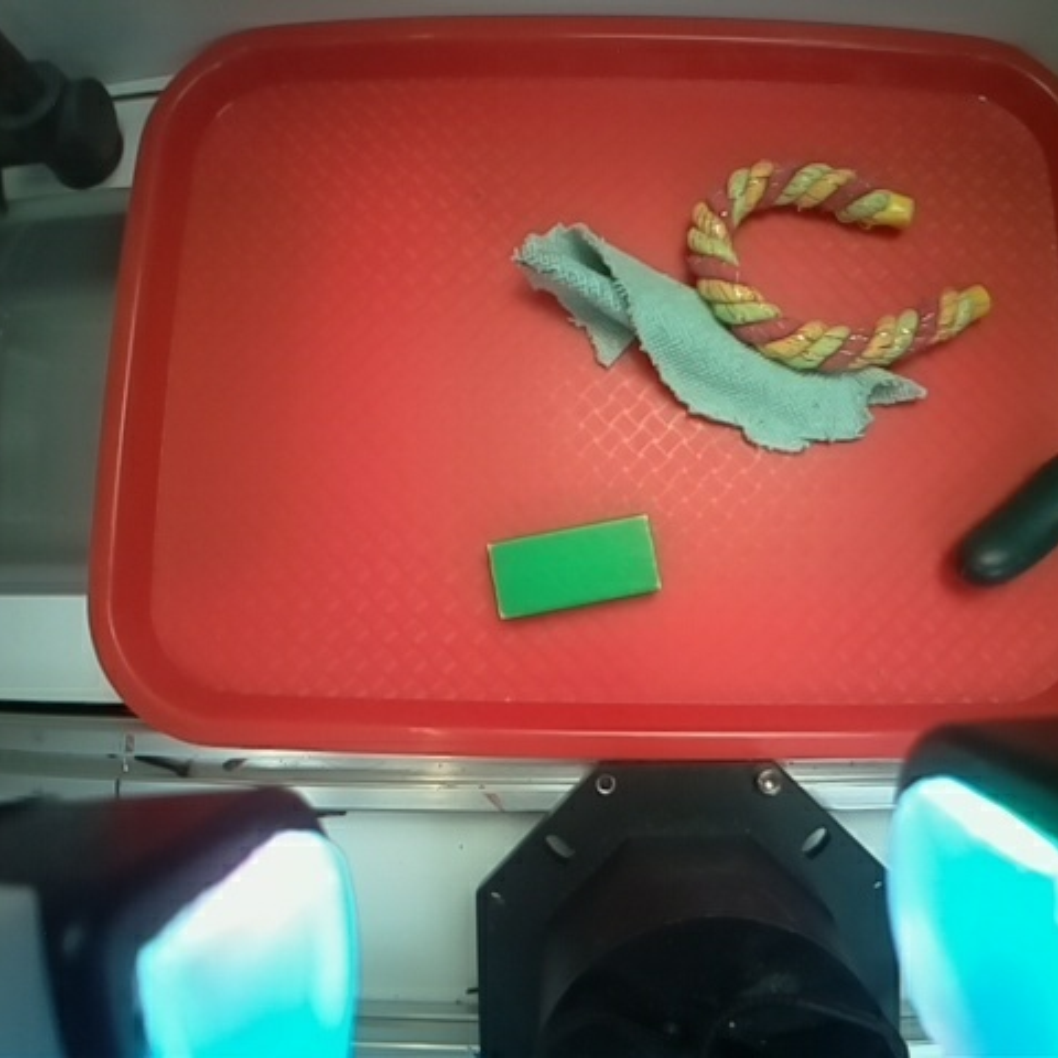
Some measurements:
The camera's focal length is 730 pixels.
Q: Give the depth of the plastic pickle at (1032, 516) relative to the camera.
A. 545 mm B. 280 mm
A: B
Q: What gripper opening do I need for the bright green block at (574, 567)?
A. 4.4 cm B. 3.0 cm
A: B
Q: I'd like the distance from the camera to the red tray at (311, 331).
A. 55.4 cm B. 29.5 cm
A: B
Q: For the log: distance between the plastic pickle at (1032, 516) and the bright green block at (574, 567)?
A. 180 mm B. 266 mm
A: A
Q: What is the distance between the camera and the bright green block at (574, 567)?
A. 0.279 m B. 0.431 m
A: A
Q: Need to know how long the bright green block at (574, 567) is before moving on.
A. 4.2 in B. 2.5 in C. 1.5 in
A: B
